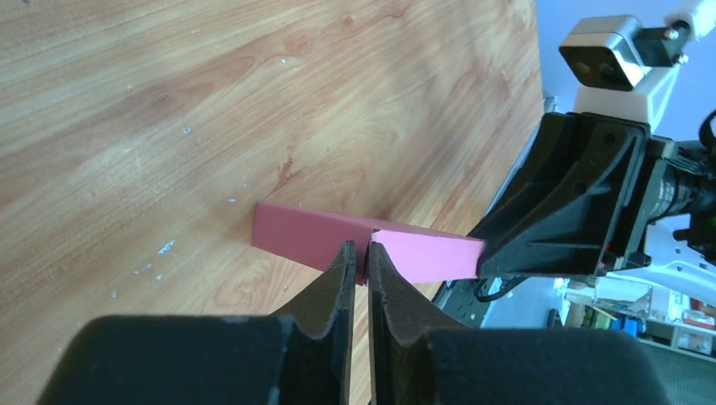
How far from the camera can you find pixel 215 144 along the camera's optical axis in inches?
6.96

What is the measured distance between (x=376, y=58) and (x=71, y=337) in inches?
9.20

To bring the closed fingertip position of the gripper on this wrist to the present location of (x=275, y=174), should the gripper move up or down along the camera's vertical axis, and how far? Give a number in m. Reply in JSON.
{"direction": "up", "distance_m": 0.035}

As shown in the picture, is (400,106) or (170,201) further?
(400,106)

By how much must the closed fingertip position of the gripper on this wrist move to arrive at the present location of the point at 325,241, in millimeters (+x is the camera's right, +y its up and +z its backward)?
(-16, 2, -12)

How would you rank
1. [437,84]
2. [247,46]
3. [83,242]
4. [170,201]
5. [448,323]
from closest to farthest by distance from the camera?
[448,323] → [83,242] → [170,201] → [247,46] → [437,84]

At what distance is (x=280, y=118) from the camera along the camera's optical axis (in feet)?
0.671

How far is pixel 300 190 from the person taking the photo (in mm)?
221

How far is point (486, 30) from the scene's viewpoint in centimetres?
40.5

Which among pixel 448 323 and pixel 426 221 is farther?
pixel 426 221

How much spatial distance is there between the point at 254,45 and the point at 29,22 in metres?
0.089

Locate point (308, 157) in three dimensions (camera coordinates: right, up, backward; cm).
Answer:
(-3.4, 3.0, -22.3)

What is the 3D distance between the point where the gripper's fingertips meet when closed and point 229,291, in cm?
8.4

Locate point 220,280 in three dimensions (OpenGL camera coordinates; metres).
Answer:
(-0.073, -0.038, -0.186)

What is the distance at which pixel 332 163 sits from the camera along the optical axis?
0.239 meters

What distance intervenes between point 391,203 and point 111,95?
199 mm

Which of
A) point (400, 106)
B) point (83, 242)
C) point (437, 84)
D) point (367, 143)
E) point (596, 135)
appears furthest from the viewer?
point (437, 84)

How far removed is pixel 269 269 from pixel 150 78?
11.2cm

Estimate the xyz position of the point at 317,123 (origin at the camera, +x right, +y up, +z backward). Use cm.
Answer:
(-2.9, 5.1, -22.6)

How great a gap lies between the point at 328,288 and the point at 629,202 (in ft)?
0.735

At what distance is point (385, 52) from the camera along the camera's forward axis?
0.886ft

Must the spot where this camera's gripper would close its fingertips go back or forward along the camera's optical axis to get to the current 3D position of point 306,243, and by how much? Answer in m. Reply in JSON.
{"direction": "forward", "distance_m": 0.020}

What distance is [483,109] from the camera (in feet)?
1.367

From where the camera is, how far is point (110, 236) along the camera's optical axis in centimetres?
14.6

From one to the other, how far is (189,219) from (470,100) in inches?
12.42

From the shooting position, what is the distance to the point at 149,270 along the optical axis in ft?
0.521
